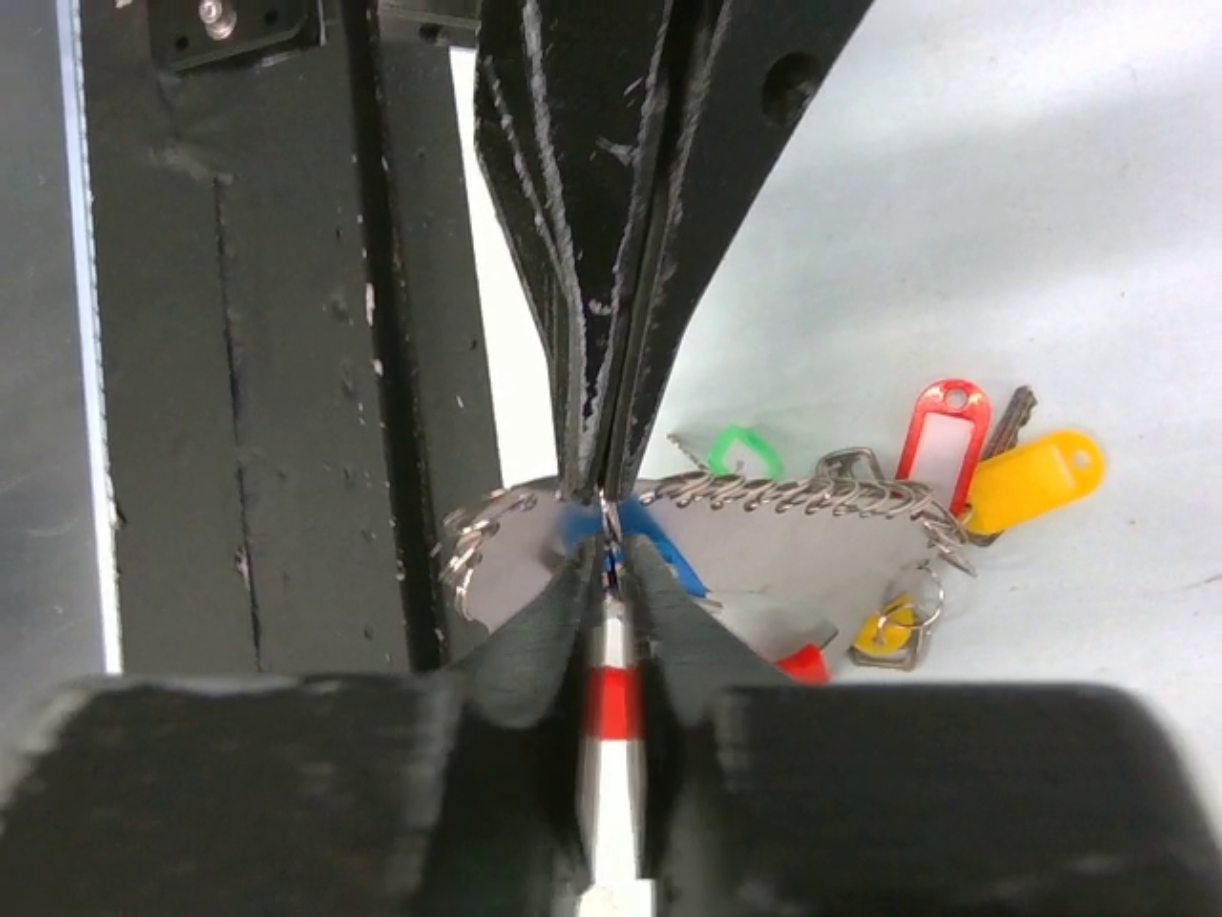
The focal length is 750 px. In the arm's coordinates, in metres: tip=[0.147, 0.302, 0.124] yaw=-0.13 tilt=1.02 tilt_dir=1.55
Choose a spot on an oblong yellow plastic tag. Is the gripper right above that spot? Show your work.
Oblong yellow plastic tag: at (1051, 472)
Spot straight below the gripper: (613, 548)
Offset right in the image ~ 0.120 m
Offset up in the image ~ 0.025 m
Image right, in the arm's axes = (cos(yaw), sin(yaw)) = (cos(-0.13), sin(-0.13)) = (0.992, -0.130)
Image up, in the arm's axes = (-sin(yaw), cos(yaw)) = (0.130, 0.992)
Move = offset right * image right + offset up * image up = 0.120 * (0.992, -0.130) + 0.025 * (0.130, 0.992) = (0.122, 0.009) m
Target = tip + move = (0.147, 0.302) + (0.122, 0.009) = (0.269, 0.311) m
Length of the move = sqrt(0.122**2 + 0.009**2) = 0.122 m
Lined up (within 0.02 m)? 0.122 >= 0.02, so no
